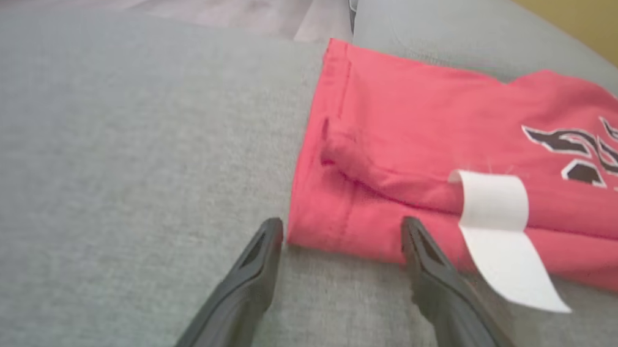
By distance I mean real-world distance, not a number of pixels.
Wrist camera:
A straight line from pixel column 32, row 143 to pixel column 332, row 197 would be 132 mm long.
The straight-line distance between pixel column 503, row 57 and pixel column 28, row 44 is 570 mm.
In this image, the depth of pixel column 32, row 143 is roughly 137 mm.
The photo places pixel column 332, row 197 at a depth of 109 mm.
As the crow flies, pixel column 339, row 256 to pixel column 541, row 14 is 1312 mm.
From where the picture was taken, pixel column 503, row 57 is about 468 mm away.
